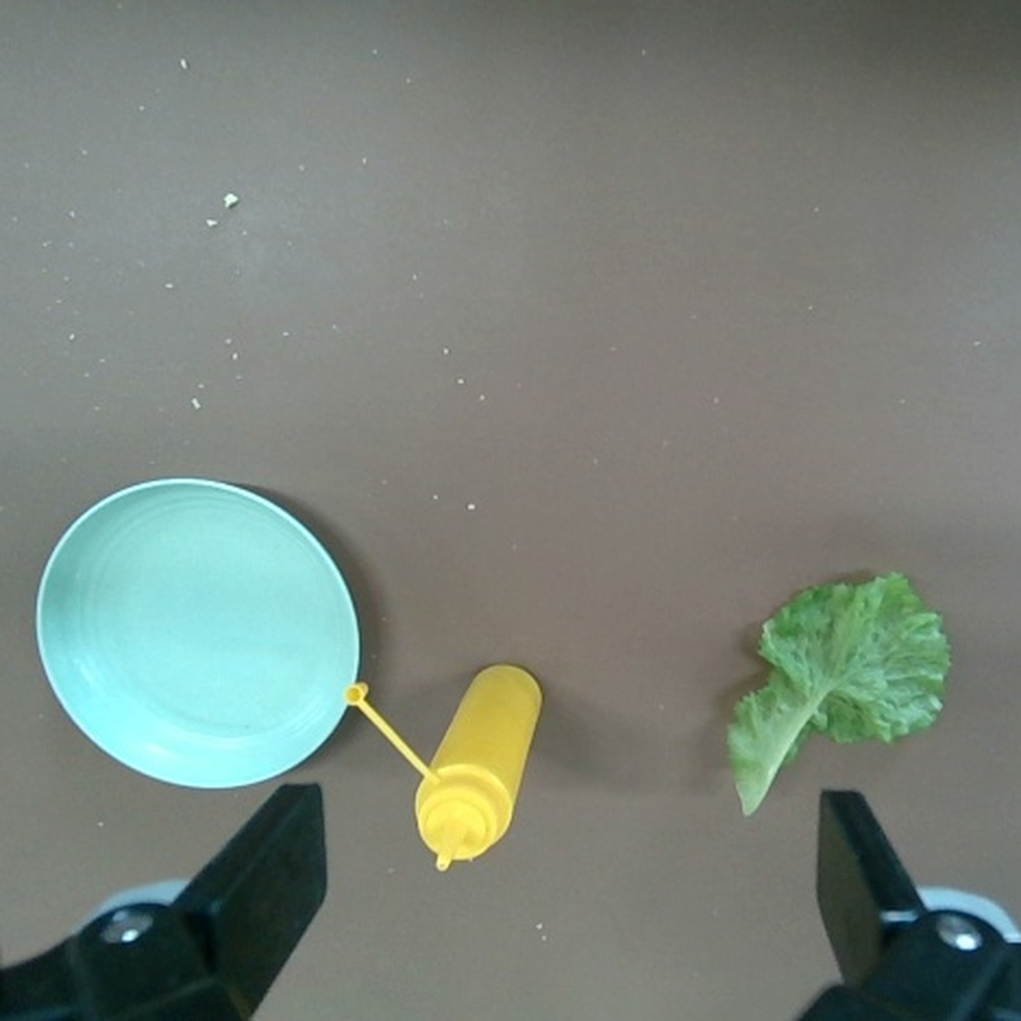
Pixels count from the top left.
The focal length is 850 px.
Does the mint-green plate have a width larger than 4 inches? Write 1 for yes and 0 for no.
1

If you measured straight from the bottle located at (466, 797) to the mint-green plate located at (197, 617) with a ruler, what would you get? Answer in a sentence.
A string stretched from the bottle located at (466, 797) to the mint-green plate located at (197, 617) would measure 9.8 inches.

